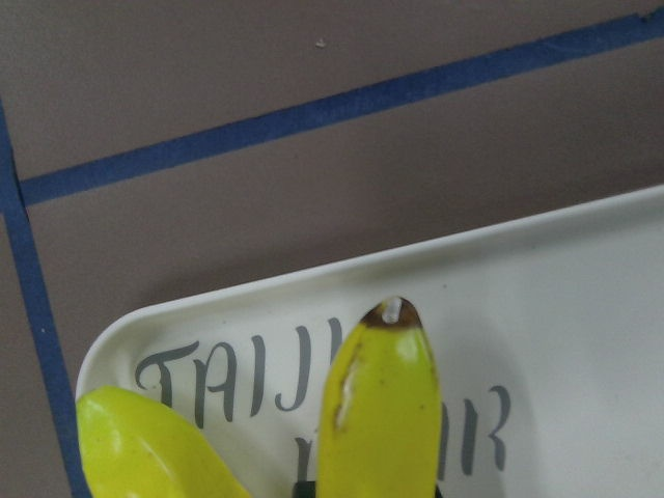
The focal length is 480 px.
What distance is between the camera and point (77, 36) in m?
0.177

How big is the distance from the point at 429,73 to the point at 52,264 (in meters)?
0.154

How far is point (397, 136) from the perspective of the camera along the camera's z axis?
16.8 centimetres

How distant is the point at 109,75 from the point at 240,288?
0.093 m

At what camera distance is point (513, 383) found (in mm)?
166

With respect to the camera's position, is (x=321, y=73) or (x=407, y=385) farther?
(x=321, y=73)

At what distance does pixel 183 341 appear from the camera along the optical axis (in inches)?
6.90

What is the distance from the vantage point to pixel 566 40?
16.2 centimetres

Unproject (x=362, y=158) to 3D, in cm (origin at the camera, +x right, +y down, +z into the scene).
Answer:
(1.1, -3.3, 16.9)

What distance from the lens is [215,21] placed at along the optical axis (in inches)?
6.80

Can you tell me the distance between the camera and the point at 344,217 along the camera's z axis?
170mm

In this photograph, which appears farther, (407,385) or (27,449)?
(27,449)

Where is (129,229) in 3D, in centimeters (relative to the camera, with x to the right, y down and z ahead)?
(-7.5, -0.8, 17.8)

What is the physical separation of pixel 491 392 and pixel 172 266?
4.79 inches

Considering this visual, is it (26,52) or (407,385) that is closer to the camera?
(407,385)

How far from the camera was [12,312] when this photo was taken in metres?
0.183

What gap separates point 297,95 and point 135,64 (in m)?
0.061

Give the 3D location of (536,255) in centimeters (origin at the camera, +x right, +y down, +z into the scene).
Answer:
(6.9, 0.1, 16.4)

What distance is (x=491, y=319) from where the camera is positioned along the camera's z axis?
16.6 cm

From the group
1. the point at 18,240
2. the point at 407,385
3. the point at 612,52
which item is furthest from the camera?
the point at 18,240

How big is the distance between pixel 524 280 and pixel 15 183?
0.621ft

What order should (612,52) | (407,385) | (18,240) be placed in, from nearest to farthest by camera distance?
(407,385), (612,52), (18,240)

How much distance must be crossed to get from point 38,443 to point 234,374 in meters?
0.083
